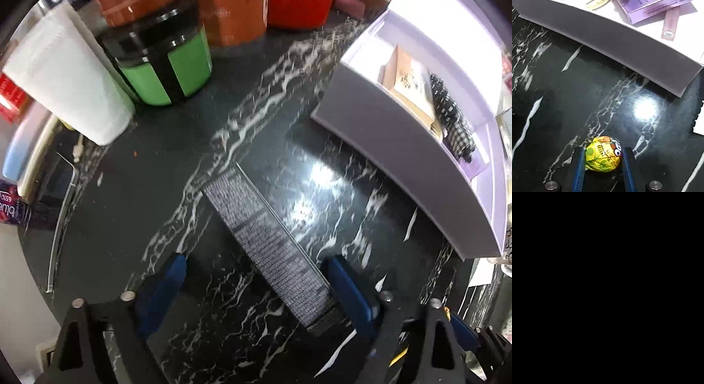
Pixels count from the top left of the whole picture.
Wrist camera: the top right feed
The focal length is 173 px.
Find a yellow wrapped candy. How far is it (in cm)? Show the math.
Position in the image: (603, 157)
Endpoints: (603, 136), (603, 172)
Size in pixels = 172 - 136 = 36 px
True size ≈ 2.5 cm
Depth = focal length * true size / size in pixels = 173 * 2.5 / 36 = 12.0 cm
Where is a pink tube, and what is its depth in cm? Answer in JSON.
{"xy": [672, 25], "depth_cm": 14.0}
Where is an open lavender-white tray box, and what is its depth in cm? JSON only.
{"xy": [616, 33], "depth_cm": 11.1}
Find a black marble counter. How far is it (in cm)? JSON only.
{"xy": [579, 89], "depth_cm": 15.4}
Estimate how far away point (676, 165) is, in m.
0.126
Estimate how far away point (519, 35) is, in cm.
18.5
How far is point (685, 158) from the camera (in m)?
0.126
